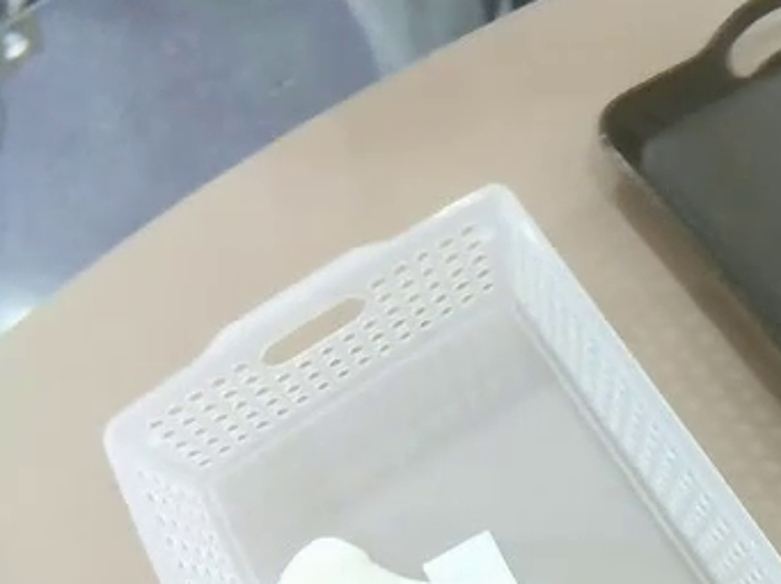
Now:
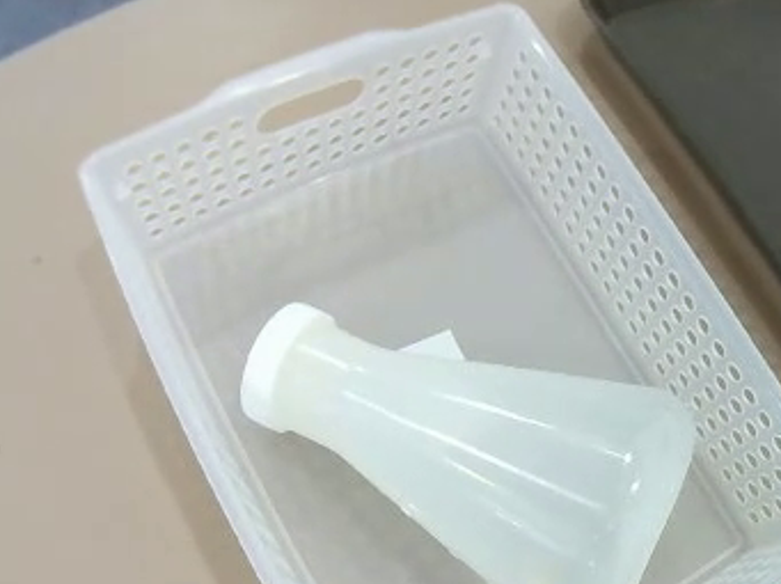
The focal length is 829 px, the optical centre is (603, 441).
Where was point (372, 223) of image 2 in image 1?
[409, 422]
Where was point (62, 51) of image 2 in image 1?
[117, 271]
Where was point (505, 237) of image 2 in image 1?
[541, 418]
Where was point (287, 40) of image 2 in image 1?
[317, 231]
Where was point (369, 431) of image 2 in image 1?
out of view
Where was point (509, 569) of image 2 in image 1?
out of view
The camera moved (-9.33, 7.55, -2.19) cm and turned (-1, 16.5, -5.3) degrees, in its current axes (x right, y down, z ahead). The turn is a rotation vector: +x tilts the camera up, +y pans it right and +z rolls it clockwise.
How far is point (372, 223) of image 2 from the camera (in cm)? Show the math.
In image 1: (409, 422)
Lens distortion: too large to triangulate
Estimated depth ≈ 38.3 cm
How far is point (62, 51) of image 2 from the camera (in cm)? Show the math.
In image 1: (117, 271)
Lens distortion: too large to triangulate
Estimated depth ≈ 35.7 cm
